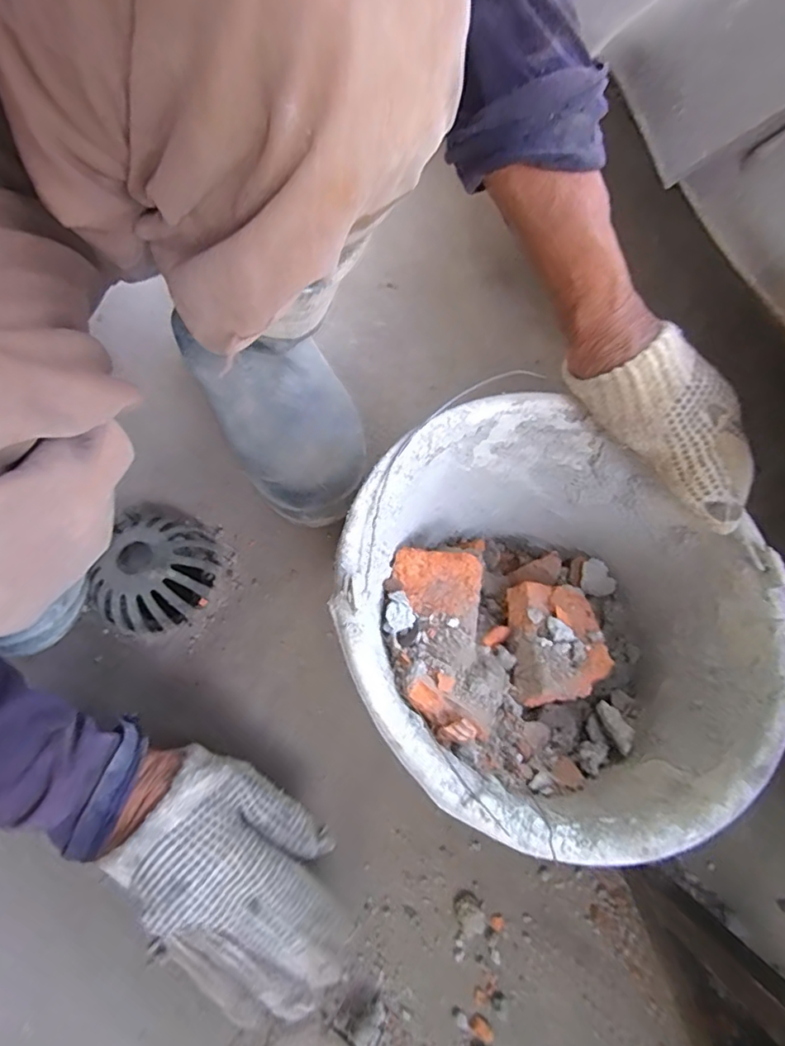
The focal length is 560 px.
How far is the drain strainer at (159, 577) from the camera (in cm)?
46.0
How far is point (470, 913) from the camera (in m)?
0.361
